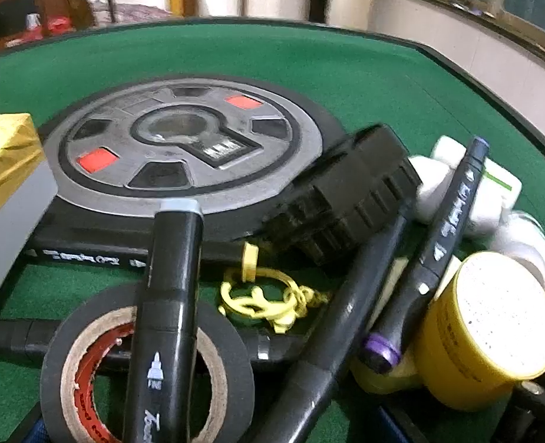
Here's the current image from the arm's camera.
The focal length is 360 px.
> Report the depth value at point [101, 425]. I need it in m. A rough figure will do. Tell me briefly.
0.08 meters from the camera.
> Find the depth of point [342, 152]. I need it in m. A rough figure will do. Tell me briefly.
About 0.13 meters.
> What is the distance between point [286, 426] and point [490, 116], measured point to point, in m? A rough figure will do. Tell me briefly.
About 0.45 meters apart.
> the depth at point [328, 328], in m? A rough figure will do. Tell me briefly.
0.10 meters, roughly.
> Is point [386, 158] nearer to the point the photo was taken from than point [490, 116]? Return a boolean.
true
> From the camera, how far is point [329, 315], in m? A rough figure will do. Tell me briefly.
Somewhere near 0.10 meters.
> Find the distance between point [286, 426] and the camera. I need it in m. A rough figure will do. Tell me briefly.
Its depth is about 0.08 meters.
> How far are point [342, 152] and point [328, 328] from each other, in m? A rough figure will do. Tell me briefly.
Straight line: 0.06 meters.
